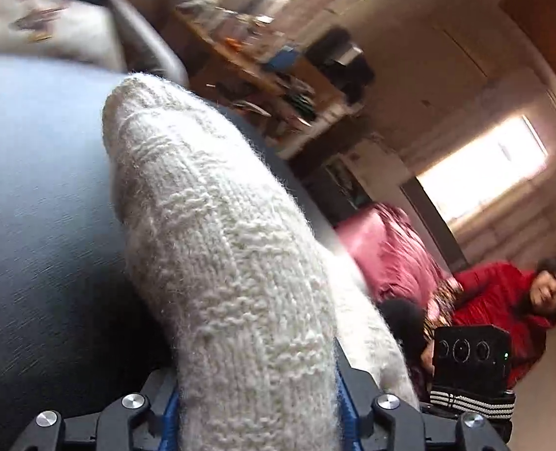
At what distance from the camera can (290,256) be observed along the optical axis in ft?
0.289

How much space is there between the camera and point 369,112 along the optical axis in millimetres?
2610

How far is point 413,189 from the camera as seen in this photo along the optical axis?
260.6 cm

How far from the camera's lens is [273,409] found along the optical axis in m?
0.066

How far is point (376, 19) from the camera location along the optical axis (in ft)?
6.690

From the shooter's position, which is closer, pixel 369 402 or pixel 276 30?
pixel 369 402

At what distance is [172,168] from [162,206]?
0.043 ft

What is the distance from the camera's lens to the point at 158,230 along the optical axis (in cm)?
8.6

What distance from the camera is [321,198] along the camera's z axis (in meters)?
2.694

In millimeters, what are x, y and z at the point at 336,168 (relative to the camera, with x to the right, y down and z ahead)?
(527, -523, 2677)

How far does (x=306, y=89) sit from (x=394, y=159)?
1.286 meters

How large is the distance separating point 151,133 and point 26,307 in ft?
0.337

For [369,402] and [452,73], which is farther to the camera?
[452,73]

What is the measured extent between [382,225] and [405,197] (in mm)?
1241

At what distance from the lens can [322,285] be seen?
0.091m

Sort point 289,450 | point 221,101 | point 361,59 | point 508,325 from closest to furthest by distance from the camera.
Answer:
point 289,450 < point 508,325 < point 221,101 < point 361,59

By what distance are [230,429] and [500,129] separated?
3312 mm

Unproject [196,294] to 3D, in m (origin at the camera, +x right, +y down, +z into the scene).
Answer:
(-0.022, 0.018, 0.079)

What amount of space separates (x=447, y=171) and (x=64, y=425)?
10.110 ft

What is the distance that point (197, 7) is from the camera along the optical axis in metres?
0.955

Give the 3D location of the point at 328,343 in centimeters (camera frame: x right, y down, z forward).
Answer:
(1.5, 3.4, 8.3)

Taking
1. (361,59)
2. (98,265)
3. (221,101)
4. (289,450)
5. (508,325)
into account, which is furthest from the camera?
(361,59)

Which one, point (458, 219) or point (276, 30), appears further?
point (458, 219)
